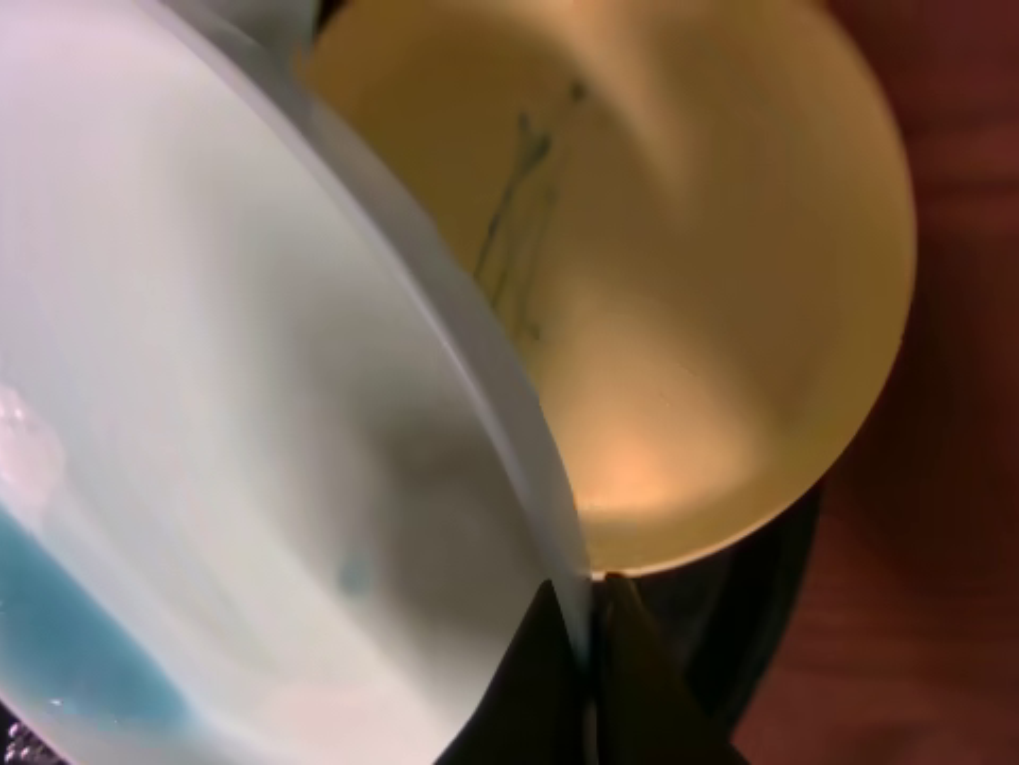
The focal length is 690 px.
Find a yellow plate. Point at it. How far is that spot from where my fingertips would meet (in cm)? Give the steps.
Where the fingertips would meet: pixel (565, 633), depth ≈ 9.5 cm
Yellow plate: pixel (722, 277), depth ≈ 20.7 cm
Forward = object depth - fingertip depth = 20.7 - 9.5 = 11.2 cm
Right of the fingertips ≈ 4.7 cm
Down from the fingertips ≈ -6.6 cm
Total distance = √(forward² + right² + down²) = √(11.2² + 4.7² + (-6.6)²) = 13.8 cm
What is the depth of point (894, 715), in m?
0.241
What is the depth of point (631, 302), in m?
0.209
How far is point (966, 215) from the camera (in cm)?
25.0
